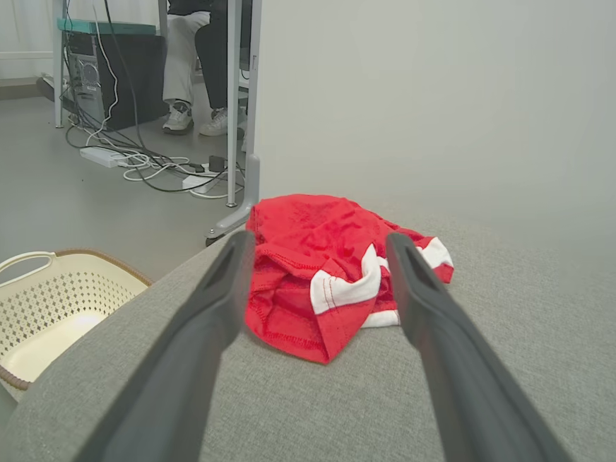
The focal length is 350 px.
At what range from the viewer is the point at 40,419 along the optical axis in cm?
21.7

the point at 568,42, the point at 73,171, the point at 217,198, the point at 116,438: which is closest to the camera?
the point at 116,438

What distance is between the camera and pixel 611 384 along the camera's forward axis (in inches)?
9.63

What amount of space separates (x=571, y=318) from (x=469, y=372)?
0.331m

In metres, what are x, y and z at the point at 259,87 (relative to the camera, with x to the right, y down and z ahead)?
(-0.133, -0.392, 0.932)

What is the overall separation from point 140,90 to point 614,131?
224.3 cm

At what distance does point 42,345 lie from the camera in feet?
2.334

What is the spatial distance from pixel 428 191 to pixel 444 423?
80.0 centimetres

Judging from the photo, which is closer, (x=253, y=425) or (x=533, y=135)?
(x=253, y=425)

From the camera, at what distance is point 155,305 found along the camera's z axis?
0.314 m

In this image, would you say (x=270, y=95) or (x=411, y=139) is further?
(x=270, y=95)

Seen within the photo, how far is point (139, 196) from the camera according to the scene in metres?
1.346

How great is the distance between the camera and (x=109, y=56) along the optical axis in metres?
1.803

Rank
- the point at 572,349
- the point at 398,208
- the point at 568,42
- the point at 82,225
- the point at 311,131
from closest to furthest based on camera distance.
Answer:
1. the point at 572,349
2. the point at 398,208
3. the point at 568,42
4. the point at 311,131
5. the point at 82,225

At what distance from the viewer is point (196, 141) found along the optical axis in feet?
6.544

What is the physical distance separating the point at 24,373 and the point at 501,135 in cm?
104.2

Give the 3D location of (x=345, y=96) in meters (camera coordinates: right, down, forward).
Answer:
(0.089, -0.329, 0.825)

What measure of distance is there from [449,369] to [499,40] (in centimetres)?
76.4

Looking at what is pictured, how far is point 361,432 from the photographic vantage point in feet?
0.706

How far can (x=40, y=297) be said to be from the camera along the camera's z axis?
2.332ft

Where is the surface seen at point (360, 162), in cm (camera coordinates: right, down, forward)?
(13.4, -17.7, 87.2)

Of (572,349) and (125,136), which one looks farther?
(125,136)

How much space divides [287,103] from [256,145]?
0.560 feet
